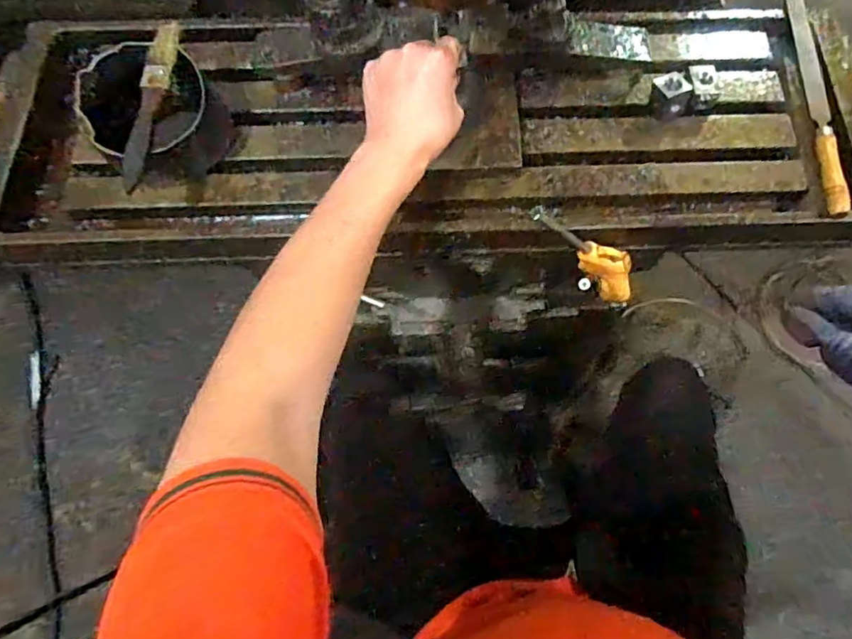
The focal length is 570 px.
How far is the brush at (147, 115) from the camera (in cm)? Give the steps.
Opposite edges: (170, 22), (127, 193)
Real size across the line of sight ≈ 14.0 cm
Apparent size = √((170 - 127)² + (193 - 22)²) = 176 px
Distance from the camera = focal length · real size / apparent size = 570 · 14.0 / 176 = 45.3 cm
